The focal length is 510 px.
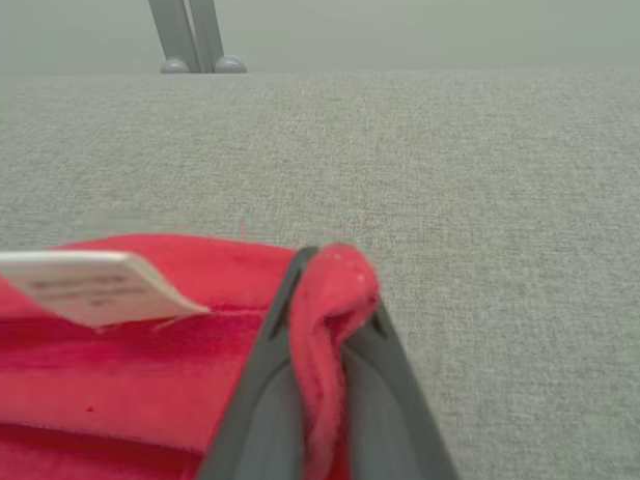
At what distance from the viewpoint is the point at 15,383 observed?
143 mm

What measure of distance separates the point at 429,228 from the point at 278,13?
46.4cm

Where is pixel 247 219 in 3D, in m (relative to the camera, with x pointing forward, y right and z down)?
(0.209, -0.030, -0.008)

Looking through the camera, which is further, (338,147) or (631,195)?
(338,147)

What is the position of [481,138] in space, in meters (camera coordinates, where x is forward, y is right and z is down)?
(0.249, 0.079, -0.049)

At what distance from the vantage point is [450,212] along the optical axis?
209 mm

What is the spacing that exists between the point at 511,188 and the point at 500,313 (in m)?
0.07

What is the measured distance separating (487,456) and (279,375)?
0.09 m

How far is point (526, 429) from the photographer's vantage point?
0.475 feet

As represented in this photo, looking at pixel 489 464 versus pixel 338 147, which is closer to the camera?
pixel 489 464

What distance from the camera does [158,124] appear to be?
10.71 inches

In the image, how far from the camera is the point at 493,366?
0.16 metres

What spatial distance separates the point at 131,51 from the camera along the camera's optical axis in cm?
62.9

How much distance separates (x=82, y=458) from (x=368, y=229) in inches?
4.85

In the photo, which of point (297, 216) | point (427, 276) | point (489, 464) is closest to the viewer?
point (489, 464)

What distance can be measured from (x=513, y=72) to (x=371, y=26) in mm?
306

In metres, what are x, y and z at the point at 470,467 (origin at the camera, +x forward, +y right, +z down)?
(0.139, 0.040, 0.060)

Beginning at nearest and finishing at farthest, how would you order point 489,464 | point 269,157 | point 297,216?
1. point 489,464
2. point 297,216
3. point 269,157

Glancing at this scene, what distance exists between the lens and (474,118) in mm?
265

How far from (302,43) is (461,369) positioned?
522 mm

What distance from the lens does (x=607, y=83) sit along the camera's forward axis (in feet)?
0.95

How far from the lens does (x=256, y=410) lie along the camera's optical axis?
0.227 ft

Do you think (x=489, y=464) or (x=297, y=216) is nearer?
(x=489, y=464)
